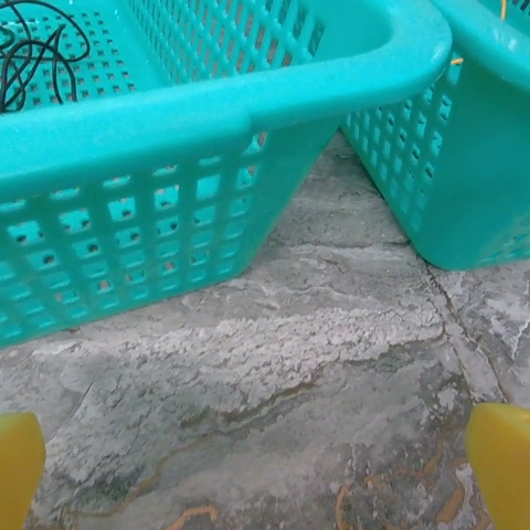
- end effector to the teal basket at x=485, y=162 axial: 5.9 cm
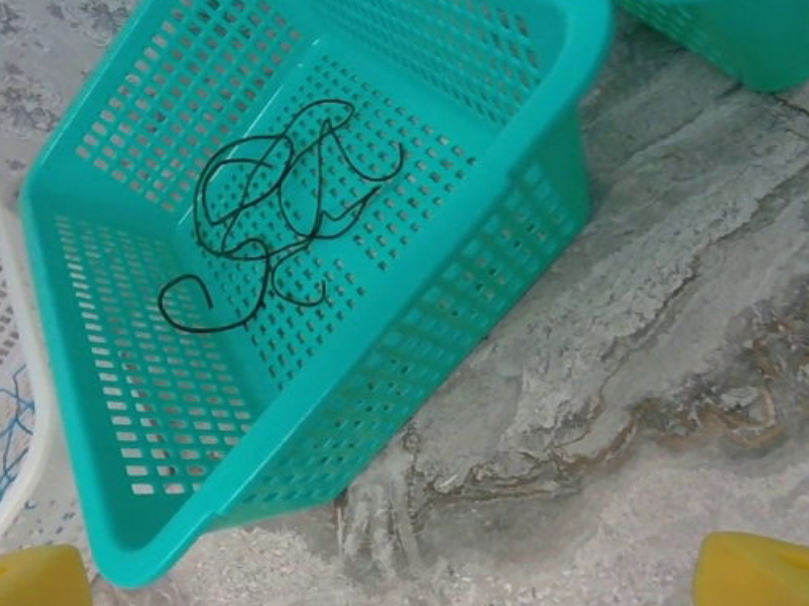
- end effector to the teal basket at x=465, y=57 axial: 23.0 cm
